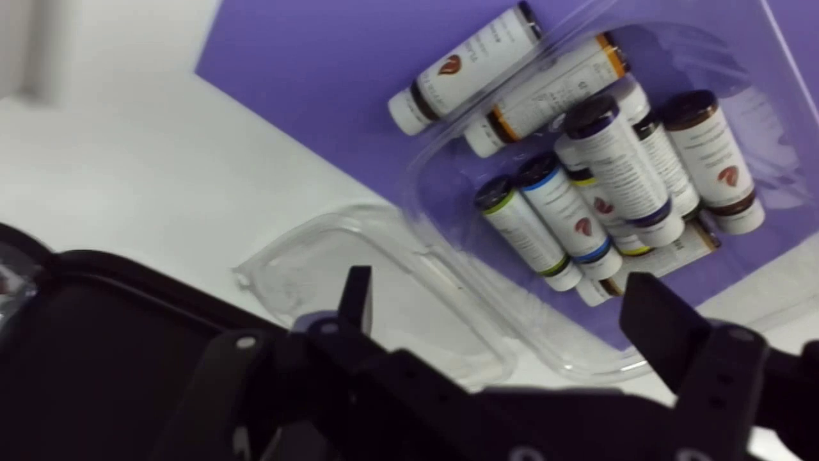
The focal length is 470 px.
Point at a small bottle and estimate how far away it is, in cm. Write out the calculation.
Pixel: (464, 71)
Endpoints: (452, 50), (480, 89)
Size in pixels = √((480 − 452)² + (89 − 50)²) = 48 px
True size ≈ 2.2 cm
Distance from the camera = focal length × true size / size in pixels = 470 × 2.2 / 48 = 21.5 cm
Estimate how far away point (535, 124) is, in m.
0.227
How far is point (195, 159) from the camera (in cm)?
29.0
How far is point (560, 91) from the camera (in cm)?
21.4
